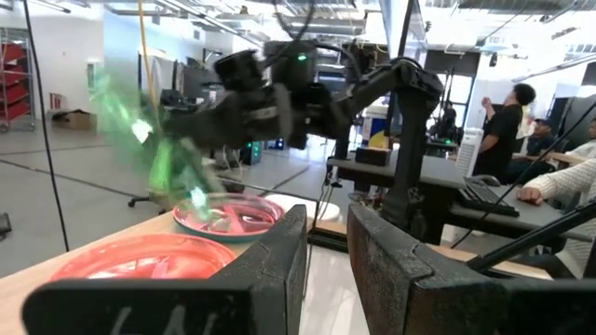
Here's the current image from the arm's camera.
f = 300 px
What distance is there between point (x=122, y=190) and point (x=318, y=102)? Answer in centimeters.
The straight-line distance between point (x=122, y=190) and point (x=318, y=102) is 327.1 centimeters.
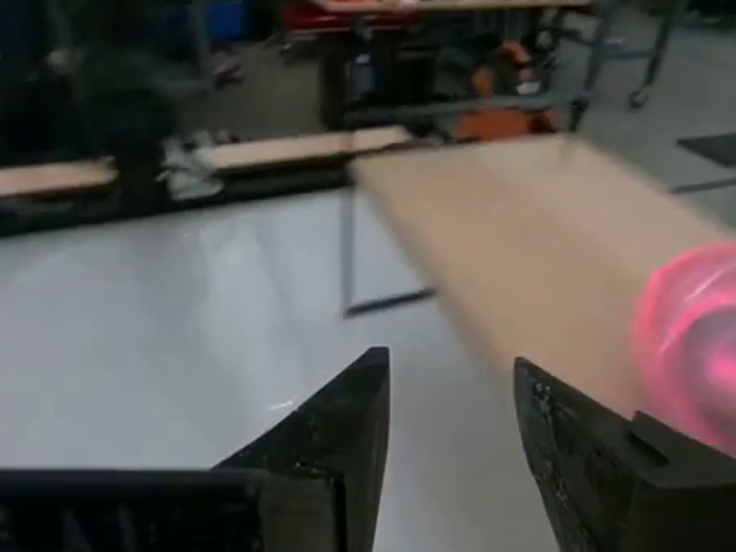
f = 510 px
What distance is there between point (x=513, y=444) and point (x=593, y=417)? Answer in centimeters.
The straight-line distance between point (x=513, y=444) and point (x=593, y=417) is 29.8 centimeters.
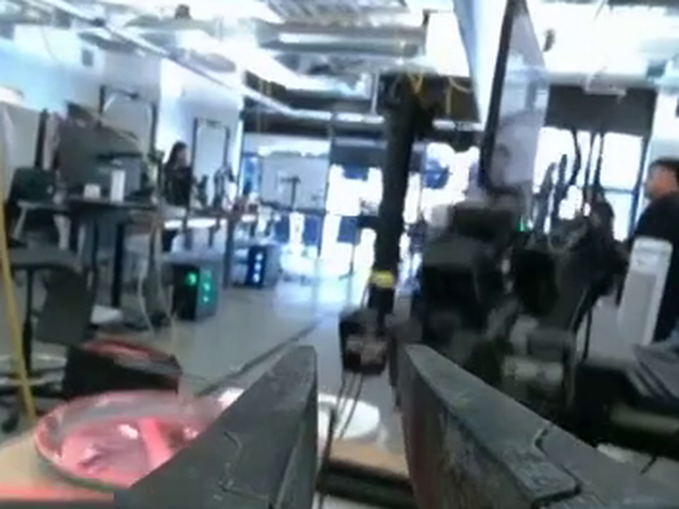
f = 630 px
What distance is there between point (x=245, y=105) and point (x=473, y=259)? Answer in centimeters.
The straight-line distance between point (x=245, y=105) and point (x=473, y=259) is 507.9 centimeters.
